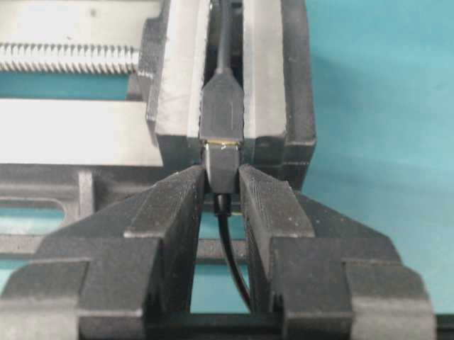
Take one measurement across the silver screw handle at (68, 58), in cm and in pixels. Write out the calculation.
Real span ~ 1.3 cm
Edge pixels: (68, 72), (69, 44)
Apparent span = sqrt((69 - 68)**2 + (72 - 44)**2) = 28 px
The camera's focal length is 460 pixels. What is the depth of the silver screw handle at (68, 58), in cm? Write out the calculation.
Depth = focal length * real span / apparent span = 460 * 1.3 / 28 = 21.4 cm
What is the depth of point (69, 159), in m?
0.204
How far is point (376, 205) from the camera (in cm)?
22.6
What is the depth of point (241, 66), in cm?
20.7
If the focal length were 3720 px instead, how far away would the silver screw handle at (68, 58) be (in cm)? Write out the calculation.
Depth = focal length * real span / apparent span = 3720 * 1.3 / 28 = 172.7 cm
